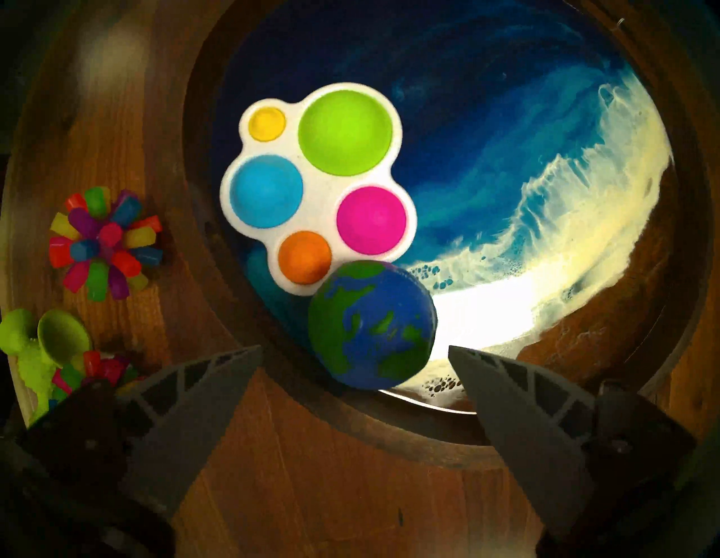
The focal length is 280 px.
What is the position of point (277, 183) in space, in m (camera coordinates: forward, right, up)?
(0.163, -0.048, 0.057)

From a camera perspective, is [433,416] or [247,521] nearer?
[433,416]

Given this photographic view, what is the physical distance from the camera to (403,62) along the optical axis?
0.584ft

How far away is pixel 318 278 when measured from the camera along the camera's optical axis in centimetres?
16.6

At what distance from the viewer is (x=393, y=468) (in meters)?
0.183

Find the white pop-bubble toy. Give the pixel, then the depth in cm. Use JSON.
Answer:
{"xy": [317, 182], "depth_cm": 16.9}

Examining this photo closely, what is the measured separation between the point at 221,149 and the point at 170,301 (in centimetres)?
11.4

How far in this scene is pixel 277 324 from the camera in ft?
0.537

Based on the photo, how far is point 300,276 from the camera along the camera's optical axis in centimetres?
16.7

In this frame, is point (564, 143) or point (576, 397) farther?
point (564, 143)

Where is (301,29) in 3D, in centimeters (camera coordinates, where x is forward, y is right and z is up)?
(17.9, -4.1, 18.7)

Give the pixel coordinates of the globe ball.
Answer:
[372,324]

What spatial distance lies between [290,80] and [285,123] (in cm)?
3.9

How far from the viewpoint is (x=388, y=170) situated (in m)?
0.169

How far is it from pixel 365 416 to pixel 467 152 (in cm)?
17.4

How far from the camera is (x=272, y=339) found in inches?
5.56

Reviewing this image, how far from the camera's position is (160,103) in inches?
7.60

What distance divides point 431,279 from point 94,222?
204mm
